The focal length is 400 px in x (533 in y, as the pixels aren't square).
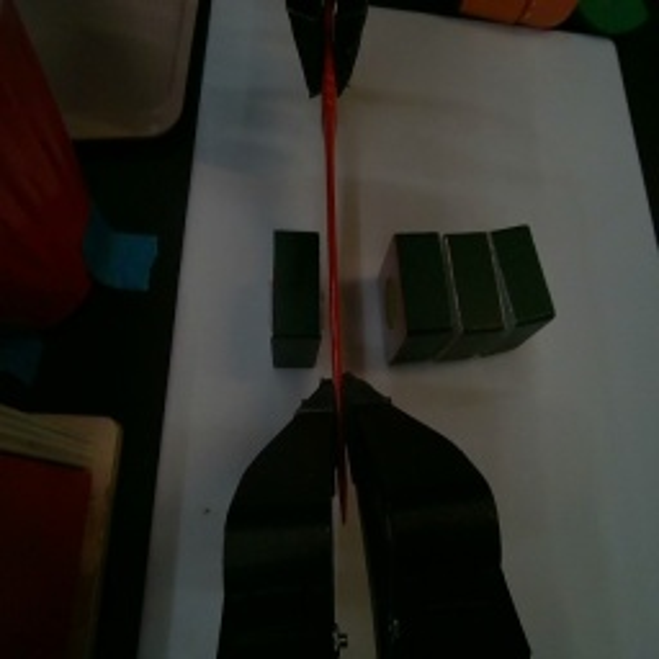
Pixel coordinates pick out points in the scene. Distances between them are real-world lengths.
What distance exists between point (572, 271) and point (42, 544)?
0.823ft

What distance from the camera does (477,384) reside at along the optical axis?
0.19 meters

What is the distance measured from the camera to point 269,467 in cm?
8.5

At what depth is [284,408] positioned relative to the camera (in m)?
0.18

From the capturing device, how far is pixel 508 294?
15.7 centimetres

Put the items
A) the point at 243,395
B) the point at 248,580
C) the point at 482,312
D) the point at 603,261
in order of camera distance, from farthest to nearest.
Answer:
1. the point at 603,261
2. the point at 243,395
3. the point at 482,312
4. the point at 248,580

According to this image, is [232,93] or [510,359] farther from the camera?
[232,93]

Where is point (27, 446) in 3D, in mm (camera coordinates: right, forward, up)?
(-103, 133, -29)

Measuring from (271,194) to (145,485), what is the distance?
0.393ft

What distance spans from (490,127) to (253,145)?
0.14m

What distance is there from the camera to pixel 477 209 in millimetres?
215

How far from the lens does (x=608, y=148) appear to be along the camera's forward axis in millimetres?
235

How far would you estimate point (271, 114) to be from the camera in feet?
0.73

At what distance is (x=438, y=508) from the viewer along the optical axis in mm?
73

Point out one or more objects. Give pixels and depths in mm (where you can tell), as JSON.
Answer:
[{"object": "white cutting board", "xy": [554, 155], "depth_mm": 230}, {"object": "red knife", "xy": [333, 232]}]

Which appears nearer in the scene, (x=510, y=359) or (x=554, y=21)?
(x=510, y=359)

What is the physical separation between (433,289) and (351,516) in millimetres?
78

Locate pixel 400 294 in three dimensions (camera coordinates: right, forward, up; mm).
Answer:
(27, 157, 11)
